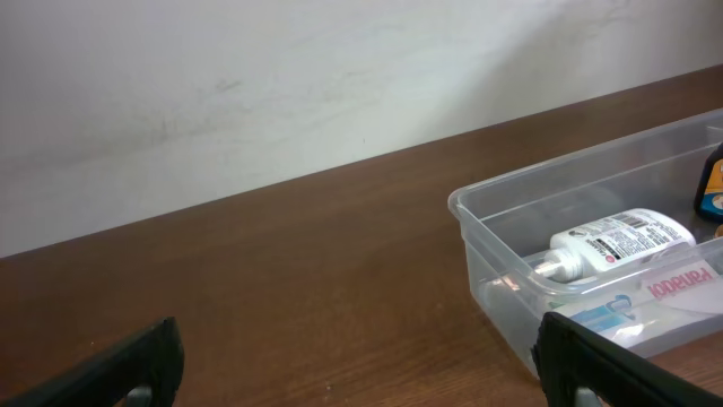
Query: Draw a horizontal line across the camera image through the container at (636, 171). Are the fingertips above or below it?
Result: below
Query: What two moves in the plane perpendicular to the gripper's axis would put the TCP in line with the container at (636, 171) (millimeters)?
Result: right: 260 mm and down: 51 mm
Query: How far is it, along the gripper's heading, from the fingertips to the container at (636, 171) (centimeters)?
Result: 25.3 cm
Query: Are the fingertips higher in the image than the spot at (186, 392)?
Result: yes
